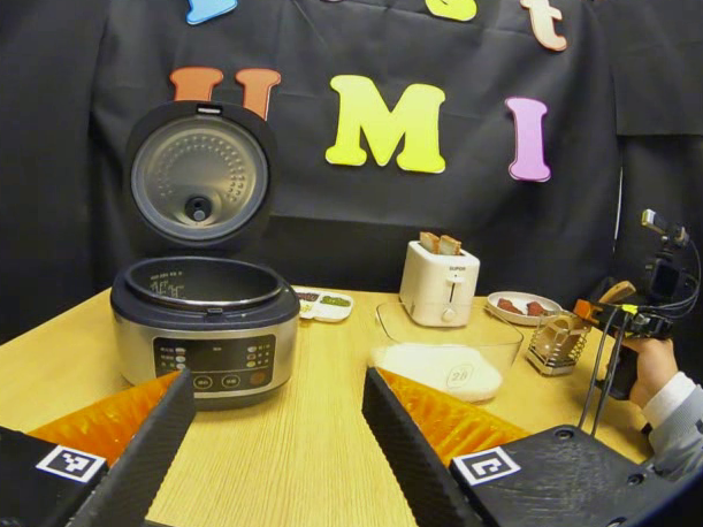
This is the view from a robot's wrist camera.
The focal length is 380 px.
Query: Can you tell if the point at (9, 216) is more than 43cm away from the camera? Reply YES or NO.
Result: YES
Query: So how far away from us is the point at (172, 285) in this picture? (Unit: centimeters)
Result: 44.0cm
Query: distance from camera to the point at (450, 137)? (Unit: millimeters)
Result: 977mm
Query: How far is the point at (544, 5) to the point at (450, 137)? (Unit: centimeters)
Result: 76.7cm
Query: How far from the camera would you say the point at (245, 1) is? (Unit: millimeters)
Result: 803mm
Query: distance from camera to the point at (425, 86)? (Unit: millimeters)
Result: 937mm
